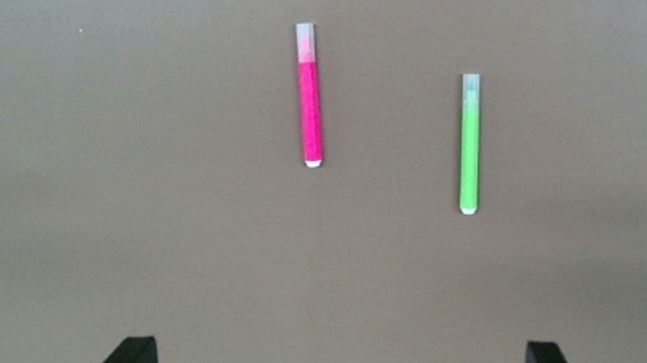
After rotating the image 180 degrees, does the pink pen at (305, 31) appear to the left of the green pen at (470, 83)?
No
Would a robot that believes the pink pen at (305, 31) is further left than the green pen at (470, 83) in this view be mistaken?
No
